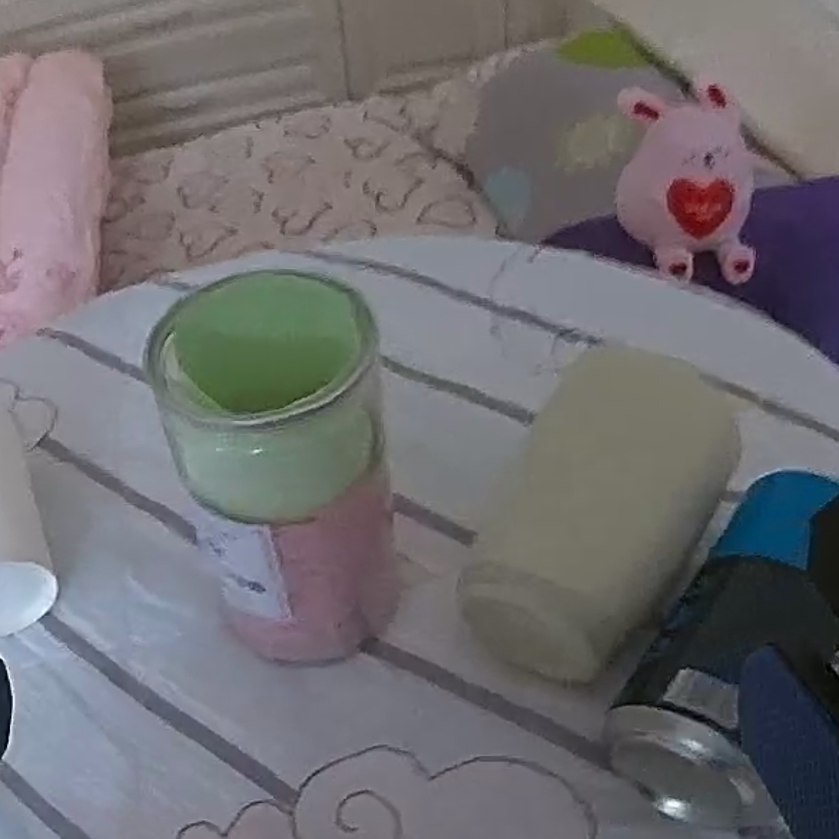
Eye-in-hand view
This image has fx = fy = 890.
In the camera view, does sliding the tall jar seen at [264, 368] toward the can seen at [670, 730] mean moving it right or left?
Answer: Right
If the can seen at [670, 730] is struck on the side facing toward the tall jar seen at [264, 368], which way does it get knocked from the camera's view, right or left?
Answer: Right
